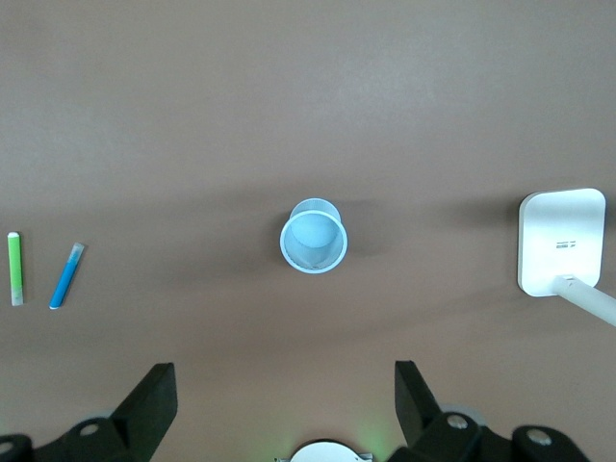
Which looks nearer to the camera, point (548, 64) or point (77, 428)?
point (77, 428)

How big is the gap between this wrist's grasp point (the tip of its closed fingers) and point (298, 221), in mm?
429

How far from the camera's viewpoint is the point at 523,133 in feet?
1.796

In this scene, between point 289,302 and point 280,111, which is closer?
point 280,111

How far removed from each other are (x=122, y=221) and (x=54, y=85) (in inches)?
8.90

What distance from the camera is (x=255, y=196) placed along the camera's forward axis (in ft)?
1.933

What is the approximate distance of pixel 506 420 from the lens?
2.215 ft

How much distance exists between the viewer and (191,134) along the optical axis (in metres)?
0.568

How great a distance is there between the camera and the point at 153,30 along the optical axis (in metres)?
0.533

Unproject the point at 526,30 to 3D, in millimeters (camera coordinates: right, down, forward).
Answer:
(301, -281, 512)

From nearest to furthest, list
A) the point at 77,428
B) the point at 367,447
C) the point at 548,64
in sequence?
the point at 77,428 < the point at 548,64 < the point at 367,447

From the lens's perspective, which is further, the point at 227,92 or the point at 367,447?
the point at 367,447

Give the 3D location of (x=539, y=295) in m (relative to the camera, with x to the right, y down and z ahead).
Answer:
(0.369, 0.101, 0.594)

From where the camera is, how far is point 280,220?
1.959ft

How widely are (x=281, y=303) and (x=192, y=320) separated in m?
0.160

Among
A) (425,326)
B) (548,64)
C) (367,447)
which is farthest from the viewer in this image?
(367,447)

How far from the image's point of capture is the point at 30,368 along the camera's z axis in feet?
2.266

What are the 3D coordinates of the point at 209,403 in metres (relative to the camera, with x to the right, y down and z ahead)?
(-0.189, 0.321, 0.694)

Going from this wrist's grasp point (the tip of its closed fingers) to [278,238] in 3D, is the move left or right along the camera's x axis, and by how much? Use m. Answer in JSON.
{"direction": "left", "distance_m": 0.040}

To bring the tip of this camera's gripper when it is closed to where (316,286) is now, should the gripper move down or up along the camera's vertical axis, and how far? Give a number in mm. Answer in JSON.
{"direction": "down", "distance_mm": 30}

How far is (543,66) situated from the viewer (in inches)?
20.60

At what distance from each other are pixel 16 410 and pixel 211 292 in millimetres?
476

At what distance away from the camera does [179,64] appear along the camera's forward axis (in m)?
0.543

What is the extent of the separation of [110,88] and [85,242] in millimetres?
254

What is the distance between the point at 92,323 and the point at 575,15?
0.893 metres

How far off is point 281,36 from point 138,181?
0.313 m

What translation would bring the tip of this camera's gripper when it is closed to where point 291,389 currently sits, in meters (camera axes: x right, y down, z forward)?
(-0.024, 0.226, 0.514)
